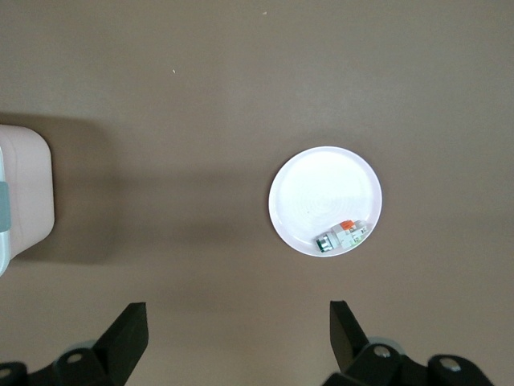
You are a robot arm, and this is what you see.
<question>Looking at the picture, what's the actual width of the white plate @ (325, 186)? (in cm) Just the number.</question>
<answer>18.5</answer>
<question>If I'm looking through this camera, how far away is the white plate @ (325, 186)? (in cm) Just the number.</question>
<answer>51.8</answer>
